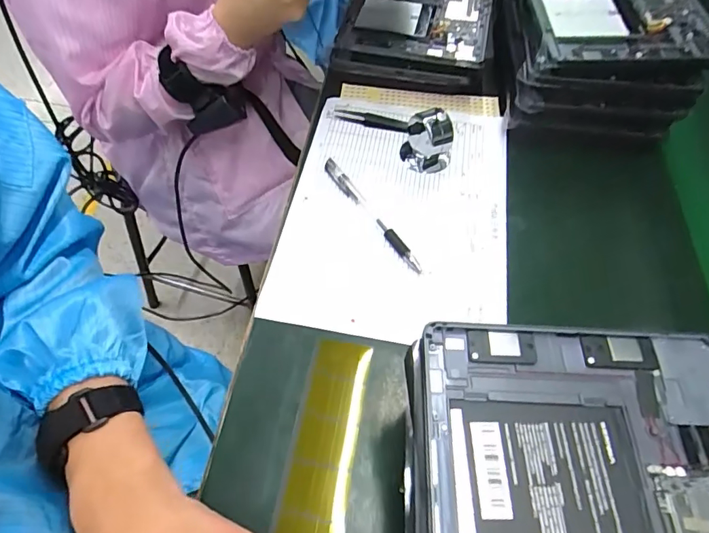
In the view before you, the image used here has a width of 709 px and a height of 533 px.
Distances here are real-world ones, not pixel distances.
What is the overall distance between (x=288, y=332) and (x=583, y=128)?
1.174 ft

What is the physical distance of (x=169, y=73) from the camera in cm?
50.5

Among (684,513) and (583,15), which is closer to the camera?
(684,513)

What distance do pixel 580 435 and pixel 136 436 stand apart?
26.0 centimetres

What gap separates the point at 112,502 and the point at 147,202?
0.549 metres

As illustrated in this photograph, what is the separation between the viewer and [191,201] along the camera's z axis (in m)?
0.686

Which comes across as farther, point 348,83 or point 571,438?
point 348,83

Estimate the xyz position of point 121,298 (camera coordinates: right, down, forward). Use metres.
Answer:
(-0.177, 0.025, 0.358)

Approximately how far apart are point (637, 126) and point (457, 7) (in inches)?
10.15

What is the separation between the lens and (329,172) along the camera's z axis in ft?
1.590

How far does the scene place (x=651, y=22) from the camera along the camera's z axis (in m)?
0.461

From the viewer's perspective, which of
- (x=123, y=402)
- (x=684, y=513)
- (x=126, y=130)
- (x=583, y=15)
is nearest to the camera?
(x=684, y=513)

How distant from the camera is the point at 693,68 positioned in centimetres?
44.7

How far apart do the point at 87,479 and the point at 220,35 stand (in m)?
0.401

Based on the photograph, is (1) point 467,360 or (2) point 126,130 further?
(2) point 126,130

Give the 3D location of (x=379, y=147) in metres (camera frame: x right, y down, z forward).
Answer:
(0.028, -0.130, 0.516)

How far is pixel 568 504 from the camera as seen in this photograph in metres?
0.222

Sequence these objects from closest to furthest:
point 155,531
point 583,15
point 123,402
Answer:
point 155,531
point 123,402
point 583,15

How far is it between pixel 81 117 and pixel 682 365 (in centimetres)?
60.8

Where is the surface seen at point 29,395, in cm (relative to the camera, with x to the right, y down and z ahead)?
(-20.8, 8.3, 30.2)

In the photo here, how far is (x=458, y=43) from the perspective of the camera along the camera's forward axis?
1.734 feet

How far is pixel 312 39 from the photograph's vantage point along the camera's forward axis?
1052mm

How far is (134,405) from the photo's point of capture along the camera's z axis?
0.314 m
